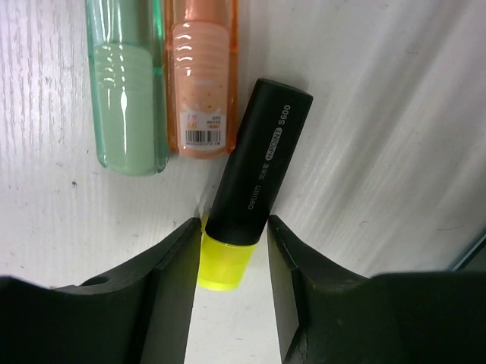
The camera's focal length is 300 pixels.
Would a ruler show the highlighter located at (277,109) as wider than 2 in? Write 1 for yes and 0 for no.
0
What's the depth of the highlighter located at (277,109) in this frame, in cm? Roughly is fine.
Its depth is about 12 cm.
